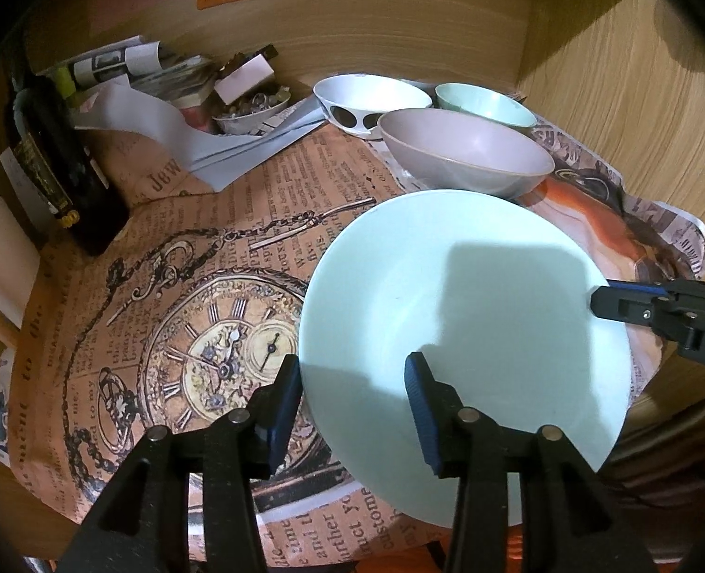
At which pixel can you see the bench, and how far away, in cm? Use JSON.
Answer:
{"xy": [244, 210], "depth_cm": 22.9}

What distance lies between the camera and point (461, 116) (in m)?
0.251

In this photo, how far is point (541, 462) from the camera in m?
0.051

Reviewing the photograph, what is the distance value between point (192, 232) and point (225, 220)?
3.1cm

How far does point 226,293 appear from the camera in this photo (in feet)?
0.568

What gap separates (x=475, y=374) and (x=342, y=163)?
0.229 m

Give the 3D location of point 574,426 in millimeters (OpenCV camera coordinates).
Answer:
(110, 70, 98)

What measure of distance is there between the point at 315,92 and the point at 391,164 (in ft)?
0.435

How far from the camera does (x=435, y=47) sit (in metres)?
0.318

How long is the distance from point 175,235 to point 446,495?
0.257m

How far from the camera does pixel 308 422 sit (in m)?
0.129

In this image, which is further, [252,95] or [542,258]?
[252,95]

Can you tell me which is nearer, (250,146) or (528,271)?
(528,271)

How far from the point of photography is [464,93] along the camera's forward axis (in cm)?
33.5

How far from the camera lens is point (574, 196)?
230 millimetres

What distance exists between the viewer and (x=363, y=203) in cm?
22.2

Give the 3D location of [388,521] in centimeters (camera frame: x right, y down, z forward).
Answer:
(1.7, 11.3, 10.3)

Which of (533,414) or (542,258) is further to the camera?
(542,258)
